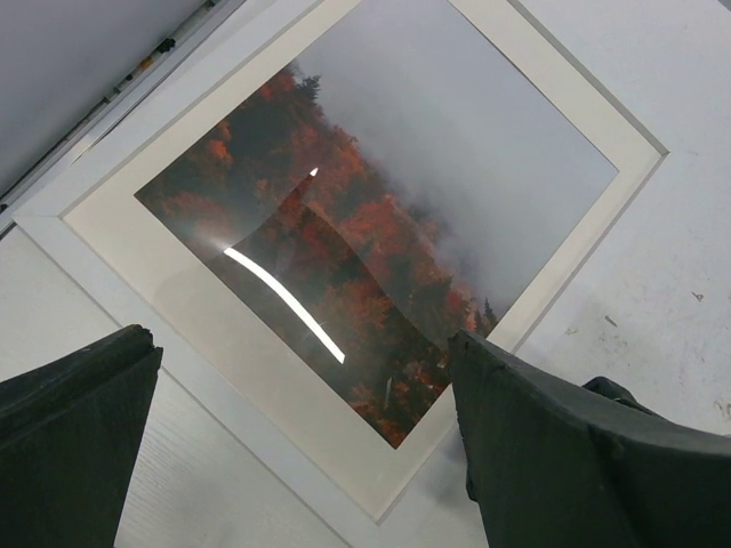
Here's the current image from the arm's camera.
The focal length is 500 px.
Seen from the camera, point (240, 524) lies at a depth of 315 millimeters.
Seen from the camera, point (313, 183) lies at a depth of 370 millimeters.
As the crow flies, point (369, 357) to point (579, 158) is 255 millimeters.
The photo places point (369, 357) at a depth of 358 millimeters.
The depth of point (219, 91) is 364 millimeters.
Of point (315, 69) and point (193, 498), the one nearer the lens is point (193, 498).
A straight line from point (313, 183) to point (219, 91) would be 99 millimeters long.
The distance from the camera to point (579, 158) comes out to 443 millimeters.
